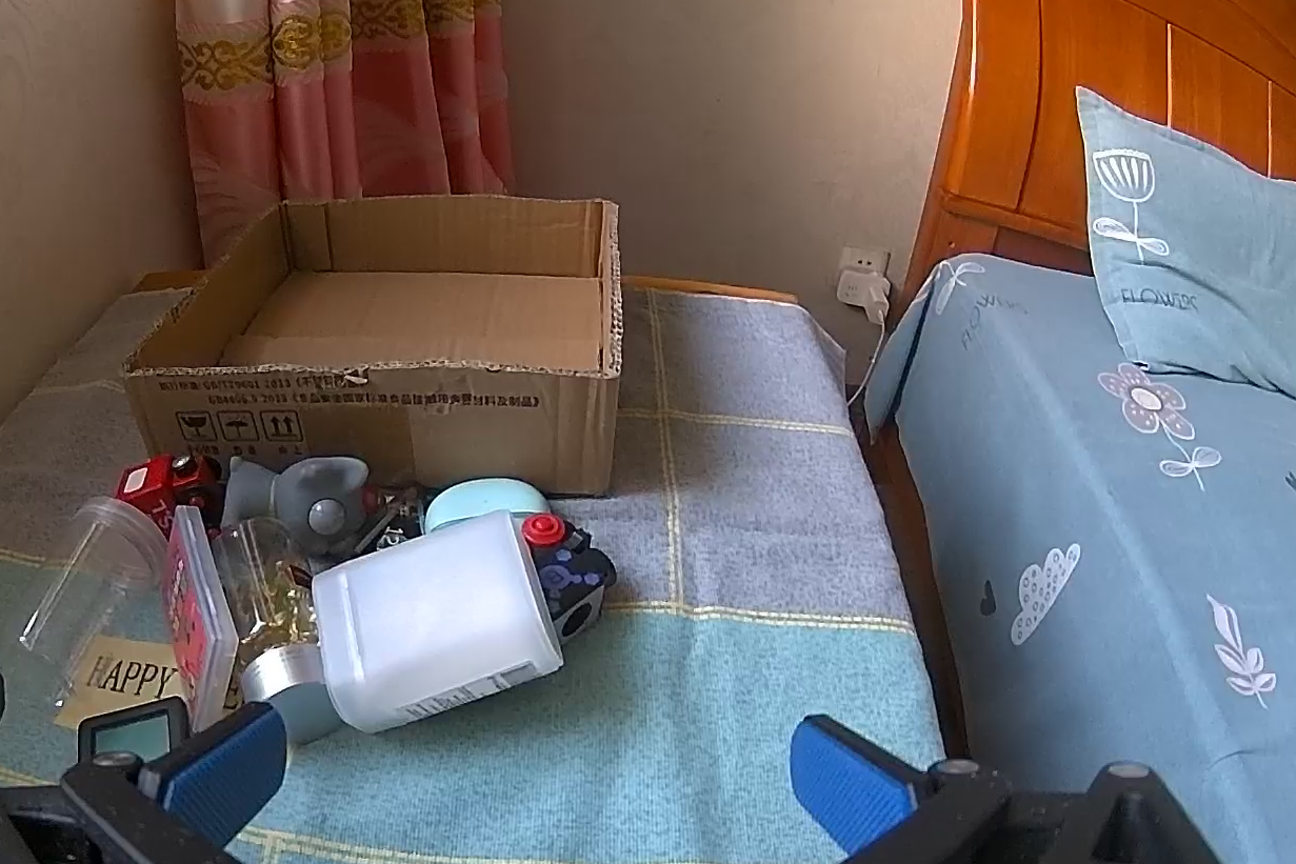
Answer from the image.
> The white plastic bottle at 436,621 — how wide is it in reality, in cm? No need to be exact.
The breadth of the white plastic bottle at 436,621 is about 9 centimeters.
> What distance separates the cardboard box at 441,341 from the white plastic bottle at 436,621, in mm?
A straight line from the cardboard box at 441,341 to the white plastic bottle at 436,621 would be 261 millimeters long.
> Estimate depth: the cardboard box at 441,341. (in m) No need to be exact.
The cardboard box at 441,341 appears at a camera distance of 0.49 meters.
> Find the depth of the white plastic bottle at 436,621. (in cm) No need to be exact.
The camera is separated from the white plastic bottle at 436,621 by 28 centimeters.
